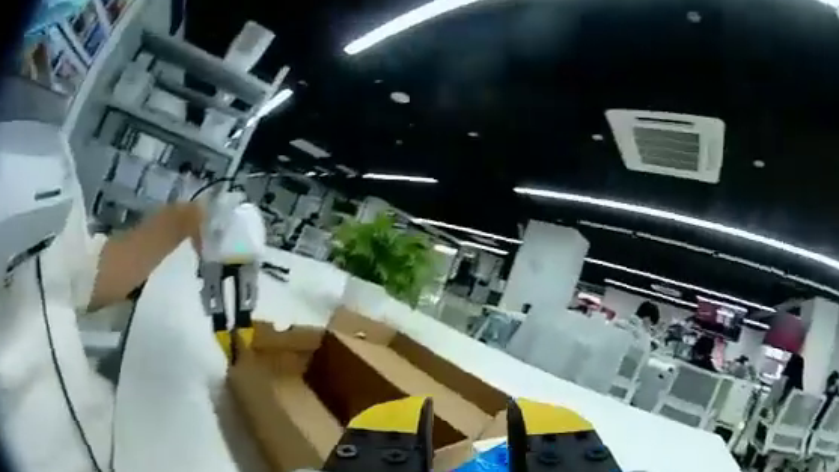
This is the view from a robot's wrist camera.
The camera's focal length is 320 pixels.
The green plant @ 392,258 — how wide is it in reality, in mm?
approximately 175 mm
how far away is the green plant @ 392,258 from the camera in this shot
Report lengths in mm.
approximately 910 mm
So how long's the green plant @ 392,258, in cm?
approximately 32.6 cm
